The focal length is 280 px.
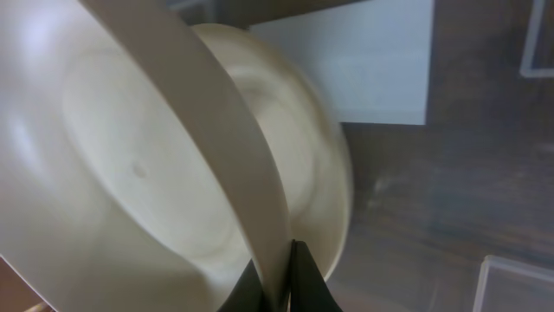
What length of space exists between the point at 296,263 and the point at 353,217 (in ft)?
0.477

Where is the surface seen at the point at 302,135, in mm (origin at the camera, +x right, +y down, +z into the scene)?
(20, -14, 203)

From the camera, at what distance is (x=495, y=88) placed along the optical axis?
0.144m

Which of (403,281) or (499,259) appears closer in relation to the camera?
(499,259)

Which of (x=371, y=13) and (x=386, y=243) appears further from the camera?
(x=386, y=243)

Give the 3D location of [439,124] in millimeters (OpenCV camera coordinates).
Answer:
(96, -18, 163)

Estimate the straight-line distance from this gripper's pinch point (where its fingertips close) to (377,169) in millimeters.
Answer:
122

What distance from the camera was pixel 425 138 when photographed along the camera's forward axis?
0.555ft

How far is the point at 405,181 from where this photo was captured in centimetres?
18.2

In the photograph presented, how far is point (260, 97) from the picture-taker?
210 millimetres

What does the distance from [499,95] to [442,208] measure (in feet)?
0.234

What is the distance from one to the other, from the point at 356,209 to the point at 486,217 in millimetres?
78

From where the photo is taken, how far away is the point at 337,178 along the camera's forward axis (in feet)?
0.646

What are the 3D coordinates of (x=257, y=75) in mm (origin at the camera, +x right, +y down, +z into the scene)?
(-12, -57, 201)

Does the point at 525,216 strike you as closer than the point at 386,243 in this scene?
Yes

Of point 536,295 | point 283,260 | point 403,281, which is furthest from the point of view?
point 403,281

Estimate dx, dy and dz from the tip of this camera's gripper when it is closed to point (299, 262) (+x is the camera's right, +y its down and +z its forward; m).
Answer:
(0.007, -0.005, -0.017)

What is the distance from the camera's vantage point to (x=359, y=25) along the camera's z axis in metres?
0.173

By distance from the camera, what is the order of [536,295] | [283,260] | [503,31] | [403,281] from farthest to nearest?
[403,281]
[536,295]
[503,31]
[283,260]

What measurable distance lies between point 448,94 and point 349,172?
78mm

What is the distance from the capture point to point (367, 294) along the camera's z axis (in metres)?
0.221

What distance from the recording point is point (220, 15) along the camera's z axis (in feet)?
0.765

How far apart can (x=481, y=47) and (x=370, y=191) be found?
10.5 centimetres

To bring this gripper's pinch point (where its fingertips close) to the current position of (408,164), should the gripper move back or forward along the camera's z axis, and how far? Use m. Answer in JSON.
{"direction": "forward", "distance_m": 0.084}

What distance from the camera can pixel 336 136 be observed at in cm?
19.6

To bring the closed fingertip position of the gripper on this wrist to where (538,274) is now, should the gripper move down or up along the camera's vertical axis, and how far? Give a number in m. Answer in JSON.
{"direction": "down", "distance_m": 0.031}

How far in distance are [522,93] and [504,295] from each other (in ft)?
0.391
